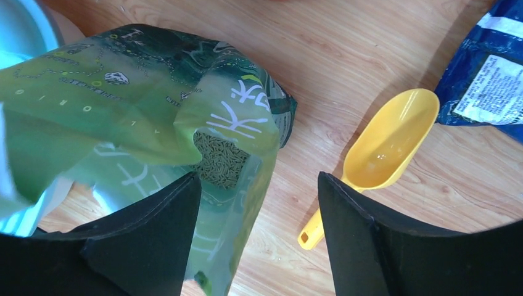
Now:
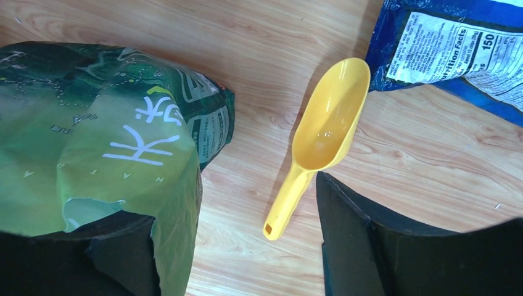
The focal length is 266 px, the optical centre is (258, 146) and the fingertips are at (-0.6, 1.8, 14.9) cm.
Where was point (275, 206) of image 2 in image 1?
[316, 217]
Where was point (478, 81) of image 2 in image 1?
out of view
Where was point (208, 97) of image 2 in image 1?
[280, 99]
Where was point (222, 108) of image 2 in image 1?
[287, 113]
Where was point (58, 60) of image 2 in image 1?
[166, 42]
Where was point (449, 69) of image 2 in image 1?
[521, 114]
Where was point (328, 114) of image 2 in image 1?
[385, 138]
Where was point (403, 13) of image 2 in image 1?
[480, 55]
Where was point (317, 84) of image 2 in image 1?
[381, 107]
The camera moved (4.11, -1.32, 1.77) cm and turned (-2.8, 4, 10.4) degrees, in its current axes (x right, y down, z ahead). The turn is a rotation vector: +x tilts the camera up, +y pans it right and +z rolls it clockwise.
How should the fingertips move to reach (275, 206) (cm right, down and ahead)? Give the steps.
Match in image 1: (316, 217)
Lens distortion: small
With the camera's turn undone = (316, 217) rotated by (2.8, -4, -10.4) degrees = (307, 193)
Disparity in x = 307 - 275 = 32 px
Pixels from centre = 307 - 258 = 49 px
Depth = (focal length · move right - pixels from centre · move ahead) / disparity = (266 · 4.11 - 49 · 1.77) / 32 = (1093.26 - 86.73) / 32 = 1006.53 / 32 = 31.5 cm
Right of the camera = (x - centre x) · depth / focal length = (275 - 258) · 31.5 / 266 = 2.0 cm
Down from the camera = (y - centre y) · depth / focal length = (206 - 146) · 31.5 / 266 = 7.1 cm
Offset = (right, down, depth) - fingertips = (2.0, 7.1, 31.5) - (-0.6, 1.8, 14.9) = (2.6, 5.3, 16.6) cm
Between the fingers? no
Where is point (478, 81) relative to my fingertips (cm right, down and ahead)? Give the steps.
Match in image 1: out of view, so can't triangulate
Estimated depth ≈ 23.3 cm
Right of the camera ≈ 19.6 cm
Down from the camera ≈ -5.8 cm
Offset = (right, down, depth) - fingertips = (19.6, -5.8, 23.3) - (-0.6, 1.8, 14.9) = (20.2, -7.6, 8.4) cm
Between the fingers? no
